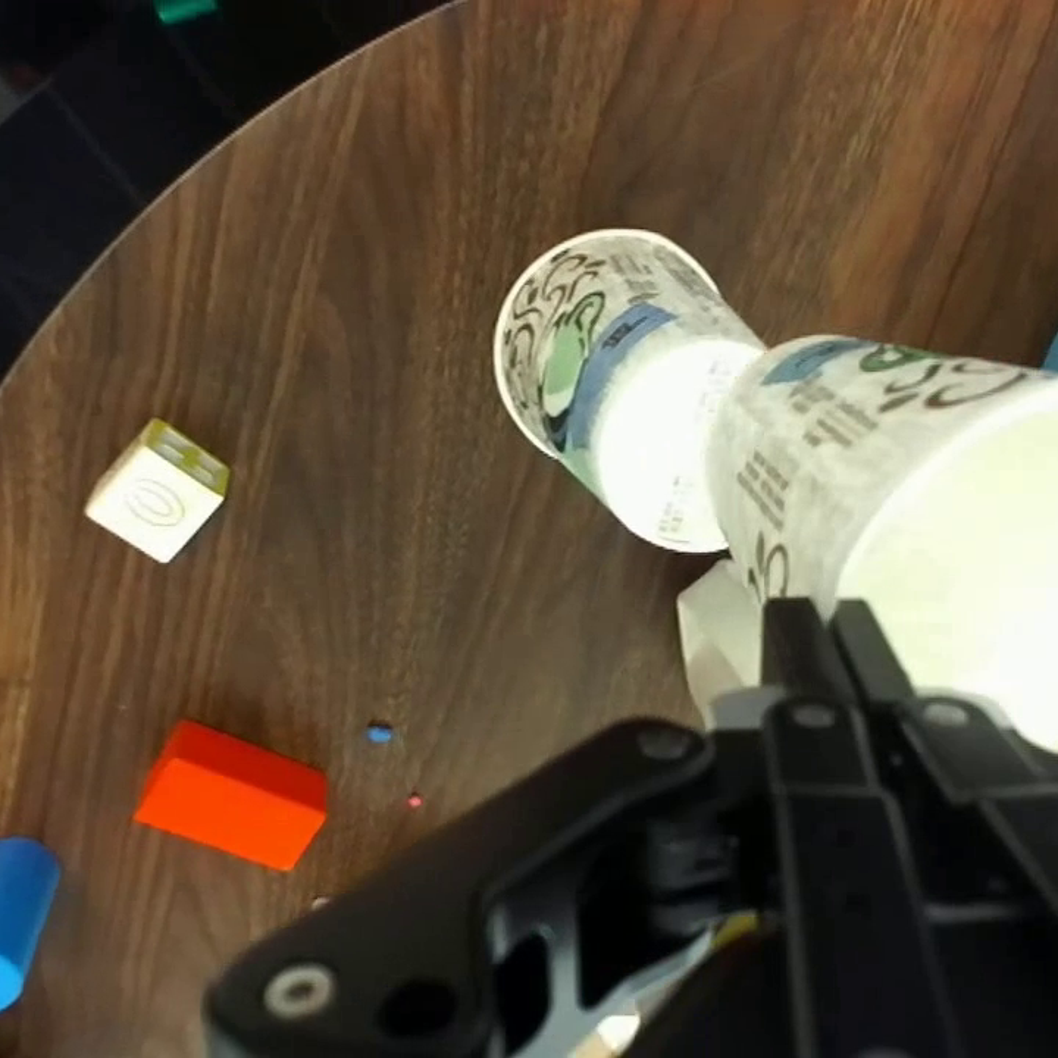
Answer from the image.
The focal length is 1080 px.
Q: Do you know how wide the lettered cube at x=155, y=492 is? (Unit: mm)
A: approx. 33 millimeters
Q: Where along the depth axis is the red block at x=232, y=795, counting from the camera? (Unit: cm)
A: approx. 39.3 centimeters
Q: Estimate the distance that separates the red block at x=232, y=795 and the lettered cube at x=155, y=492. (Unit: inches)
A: approx. 4.7 inches
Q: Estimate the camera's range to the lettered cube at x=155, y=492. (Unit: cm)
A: approx. 34.6 centimeters
